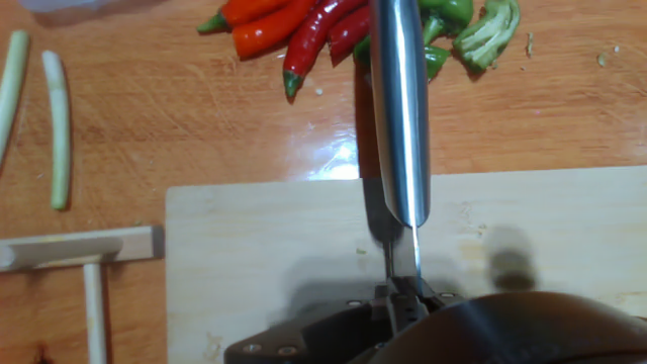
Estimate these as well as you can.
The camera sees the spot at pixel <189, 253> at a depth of 26.7 cm.
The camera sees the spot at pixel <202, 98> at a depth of 29.2 cm.
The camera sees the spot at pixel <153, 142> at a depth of 29.0 cm.
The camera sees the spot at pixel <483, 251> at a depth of 26.8 cm.
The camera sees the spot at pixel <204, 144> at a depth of 28.9 cm.
